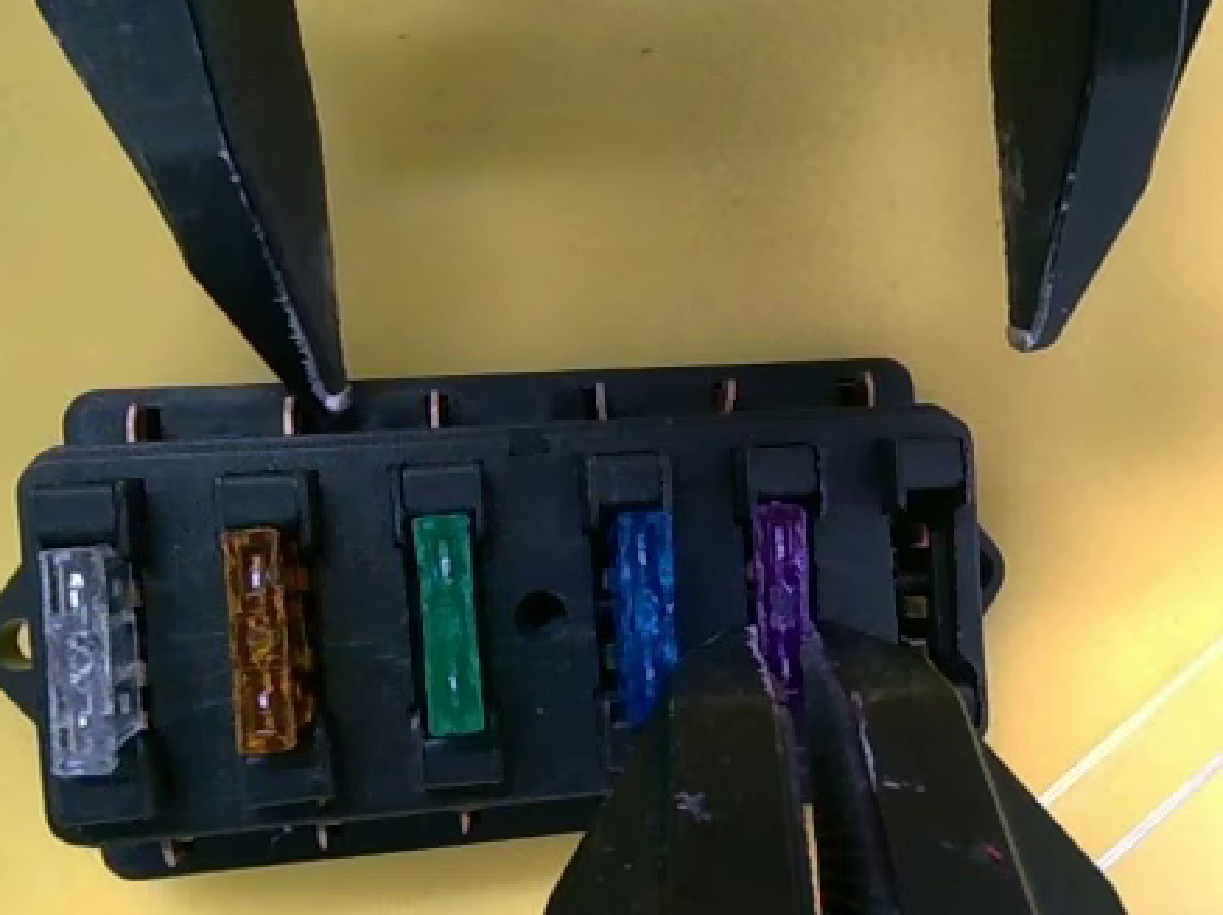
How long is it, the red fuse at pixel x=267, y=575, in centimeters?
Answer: 2.0
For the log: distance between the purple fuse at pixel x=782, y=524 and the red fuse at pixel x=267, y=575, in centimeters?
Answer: 4.7
